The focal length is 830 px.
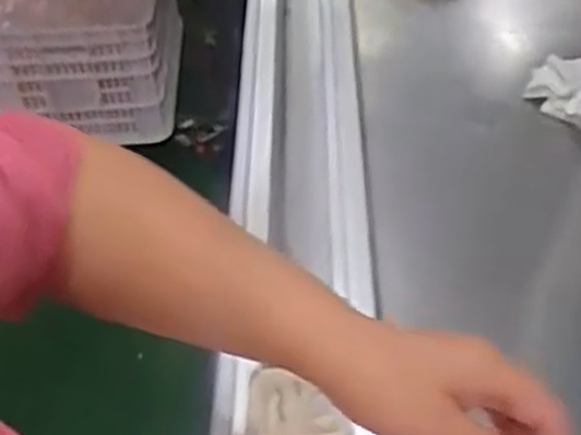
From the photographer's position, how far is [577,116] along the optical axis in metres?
0.883

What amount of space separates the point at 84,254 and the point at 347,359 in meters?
0.147

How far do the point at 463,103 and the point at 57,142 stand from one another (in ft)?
2.093

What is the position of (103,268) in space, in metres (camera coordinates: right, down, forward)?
(-0.095, 0.026, 0.436)

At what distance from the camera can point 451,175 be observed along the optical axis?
3.279 ft

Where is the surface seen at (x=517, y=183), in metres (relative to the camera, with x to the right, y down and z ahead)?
(0.260, -0.039, 0.944)

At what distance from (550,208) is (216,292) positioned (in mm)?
632

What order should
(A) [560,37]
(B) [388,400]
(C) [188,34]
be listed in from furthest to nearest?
(C) [188,34] > (A) [560,37] > (B) [388,400]

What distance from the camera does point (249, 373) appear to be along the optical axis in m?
0.529

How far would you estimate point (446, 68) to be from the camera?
3.363ft

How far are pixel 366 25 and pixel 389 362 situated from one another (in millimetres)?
841

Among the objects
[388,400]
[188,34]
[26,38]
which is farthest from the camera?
[188,34]

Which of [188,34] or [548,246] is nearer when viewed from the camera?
[548,246]

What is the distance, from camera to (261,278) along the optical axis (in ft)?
1.344

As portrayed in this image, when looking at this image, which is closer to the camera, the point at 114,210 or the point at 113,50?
the point at 114,210

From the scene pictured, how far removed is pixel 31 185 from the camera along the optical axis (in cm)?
38.7

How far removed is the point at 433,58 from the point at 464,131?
0.519ft

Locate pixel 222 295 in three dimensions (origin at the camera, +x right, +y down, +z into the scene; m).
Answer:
(-0.034, 0.038, 0.420)

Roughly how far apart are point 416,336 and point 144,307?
142 mm

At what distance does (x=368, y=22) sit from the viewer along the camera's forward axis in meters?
1.189

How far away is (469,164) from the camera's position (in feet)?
3.176

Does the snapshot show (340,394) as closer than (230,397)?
Yes

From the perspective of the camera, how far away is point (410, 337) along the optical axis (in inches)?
15.36
